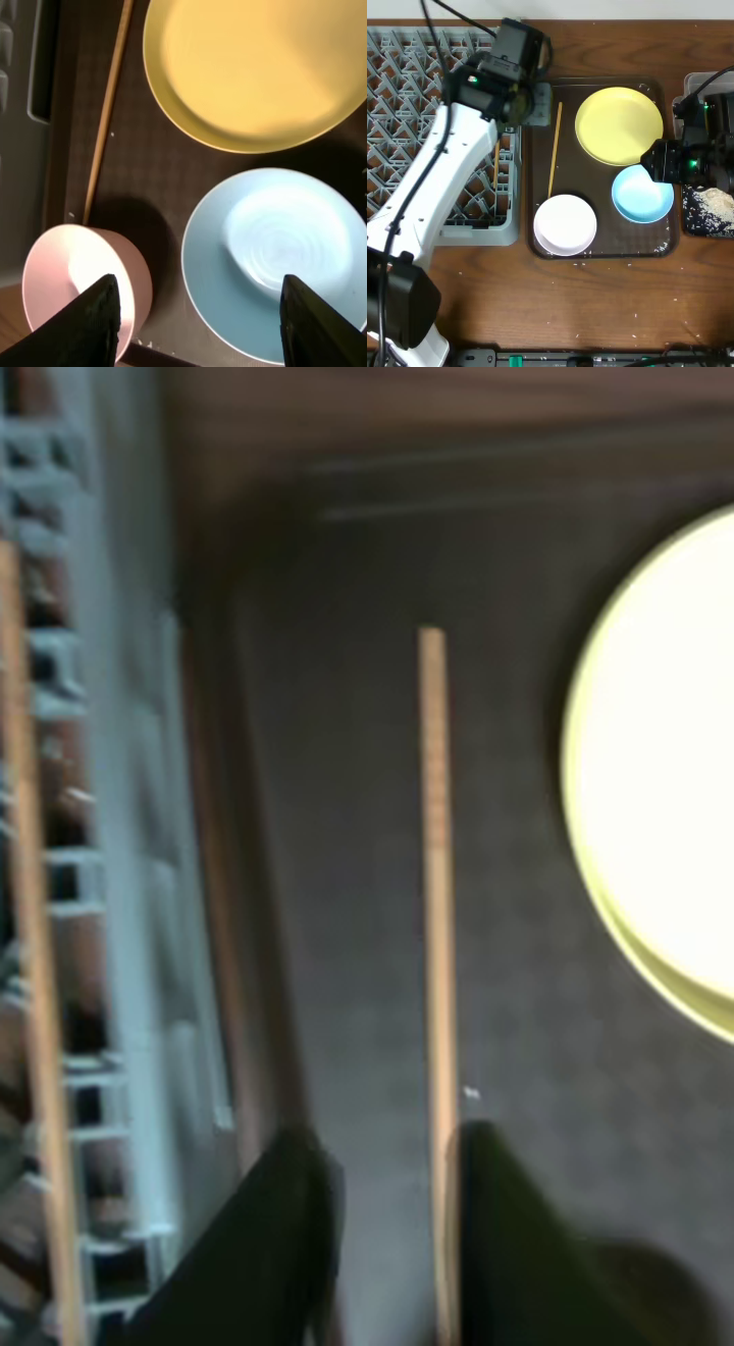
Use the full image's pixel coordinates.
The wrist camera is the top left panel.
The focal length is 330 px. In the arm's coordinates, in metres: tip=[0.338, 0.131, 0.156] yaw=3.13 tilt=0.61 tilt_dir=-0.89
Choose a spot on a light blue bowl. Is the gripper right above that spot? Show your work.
Light blue bowl: at (281, 259)
Going straight down, the gripper lands at: (284, 236)
Gap right in the picture ≈ -0.003 m
Gap up in the picture ≈ -0.017 m
Picture right, in the arm's axes = (cos(yaw), sin(yaw)) = (cos(3.13), sin(3.13)) = (-1.000, 0.012)
Picture up, in the arm's axes = (-sin(yaw), cos(yaw)) = (-0.012, -1.000)
Move = gap right × picture right + gap up × picture up = -0.003 × (-1.000, 0.012) + (-0.017) × (-0.012, -1.000) = (0.003, 0.017) m
Target = tip + move = (0.338, 0.131) + (0.003, 0.017) = (0.341, 0.148) m
Length of the move = √(0.003² + 0.017²) = 0.017 m
Lined up (within 0.02 m)? 0.017 < 0.02, so yes
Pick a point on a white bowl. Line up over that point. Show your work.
White bowl: at (82, 276)
Going straight down, the gripper lands at: (284, 236)
Gap right in the picture ≈ -0.189 m
Gap up in the picture ≈ -0.049 m
Picture right, in the arm's axes = (cos(yaw), sin(yaw)) = (cos(3.13), sin(3.13)) = (-1.000, 0.012)
Picture up, in the arm's axes = (-sin(yaw), cos(yaw)) = (-0.012, -1.000)
Move = gap right × picture right + gap up × picture up = -0.189 × (-1.000, 0.012) + (-0.049) × (-0.012, -1.000) = (0.190, 0.047) m
Target = tip + move = (0.338, 0.131) + (0.190, 0.047) = (0.528, 0.178) m
Length of the move = √(0.190² + 0.047²) = 0.196 m
Lined up to begin with (within 0.02 m)? 0.196 ≥ 0.02, so no
